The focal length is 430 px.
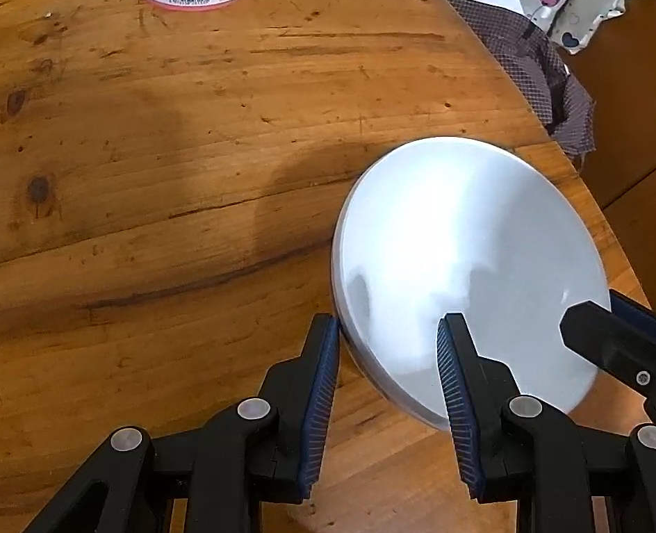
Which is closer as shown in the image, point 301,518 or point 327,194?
point 301,518

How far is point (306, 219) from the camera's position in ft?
0.645

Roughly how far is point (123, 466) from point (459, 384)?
0.235 feet

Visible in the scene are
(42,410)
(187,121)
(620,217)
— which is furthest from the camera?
(620,217)

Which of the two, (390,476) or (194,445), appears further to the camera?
(390,476)

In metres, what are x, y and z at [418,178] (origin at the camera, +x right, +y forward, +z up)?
(0.033, 0.152, 0.032)

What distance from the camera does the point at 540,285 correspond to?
15.8 cm

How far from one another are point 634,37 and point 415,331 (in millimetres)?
868

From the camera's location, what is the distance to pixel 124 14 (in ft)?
0.718

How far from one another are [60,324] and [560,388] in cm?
19.4

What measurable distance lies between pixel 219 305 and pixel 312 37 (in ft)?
0.599

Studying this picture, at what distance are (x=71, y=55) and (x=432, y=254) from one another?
0.231 metres

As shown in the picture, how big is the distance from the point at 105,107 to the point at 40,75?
0.056 metres

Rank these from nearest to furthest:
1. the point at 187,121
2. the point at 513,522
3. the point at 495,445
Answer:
the point at 495,445, the point at 513,522, the point at 187,121

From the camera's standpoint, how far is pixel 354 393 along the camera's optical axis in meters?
0.171

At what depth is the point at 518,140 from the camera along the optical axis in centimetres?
25.9

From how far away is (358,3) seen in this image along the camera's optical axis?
0.278 metres

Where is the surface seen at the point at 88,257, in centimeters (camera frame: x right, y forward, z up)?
(-10.3, 16.4, 0.1)

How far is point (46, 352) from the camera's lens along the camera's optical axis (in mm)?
144

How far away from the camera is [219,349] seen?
165 mm

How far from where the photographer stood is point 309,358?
0.104 meters

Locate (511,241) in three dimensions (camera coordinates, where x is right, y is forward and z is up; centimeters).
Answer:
(7.6, 16.6, 0.9)

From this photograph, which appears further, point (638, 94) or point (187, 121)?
point (638, 94)
